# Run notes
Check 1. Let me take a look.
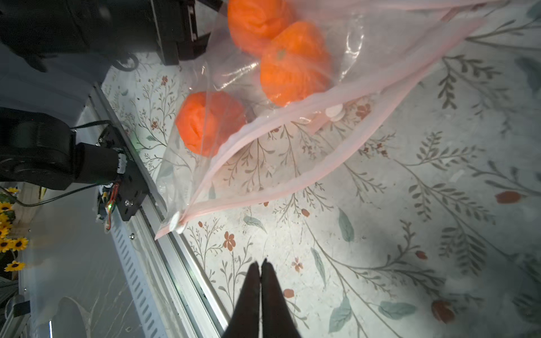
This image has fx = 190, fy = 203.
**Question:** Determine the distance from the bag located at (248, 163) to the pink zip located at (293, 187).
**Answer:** That's roughly 6.0 cm.

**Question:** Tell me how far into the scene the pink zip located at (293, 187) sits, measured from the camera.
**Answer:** The pink zip located at (293, 187) sits about 18.8 cm away.

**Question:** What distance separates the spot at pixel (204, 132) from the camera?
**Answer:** 19.1 cm.

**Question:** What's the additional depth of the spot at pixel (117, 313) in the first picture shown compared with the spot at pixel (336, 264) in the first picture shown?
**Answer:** By about 13.2 cm.

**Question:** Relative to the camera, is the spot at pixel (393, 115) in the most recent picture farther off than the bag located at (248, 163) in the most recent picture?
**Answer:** nope

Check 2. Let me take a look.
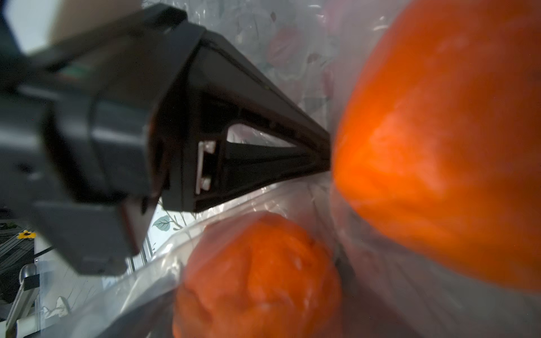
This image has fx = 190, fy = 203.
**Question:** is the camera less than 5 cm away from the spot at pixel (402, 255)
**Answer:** nope

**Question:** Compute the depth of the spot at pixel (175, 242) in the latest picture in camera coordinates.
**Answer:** Estimated at 17.9 cm.

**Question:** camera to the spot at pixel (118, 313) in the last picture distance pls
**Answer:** 22.6 cm or so.

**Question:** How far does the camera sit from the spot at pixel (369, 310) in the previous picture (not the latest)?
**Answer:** Approximately 14.3 cm.

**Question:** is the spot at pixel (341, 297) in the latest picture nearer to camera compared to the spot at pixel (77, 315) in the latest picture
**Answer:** yep

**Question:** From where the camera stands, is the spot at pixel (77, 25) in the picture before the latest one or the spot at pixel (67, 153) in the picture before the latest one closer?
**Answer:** It's the spot at pixel (77, 25) in the picture before the latest one.

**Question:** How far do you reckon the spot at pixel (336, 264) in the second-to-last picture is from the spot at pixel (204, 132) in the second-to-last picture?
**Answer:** 16.5 cm or so.

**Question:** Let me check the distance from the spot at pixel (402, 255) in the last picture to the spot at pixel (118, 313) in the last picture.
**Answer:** I'd say 30.2 cm.

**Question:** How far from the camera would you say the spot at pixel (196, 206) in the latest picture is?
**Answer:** Maybe 9.3 cm.

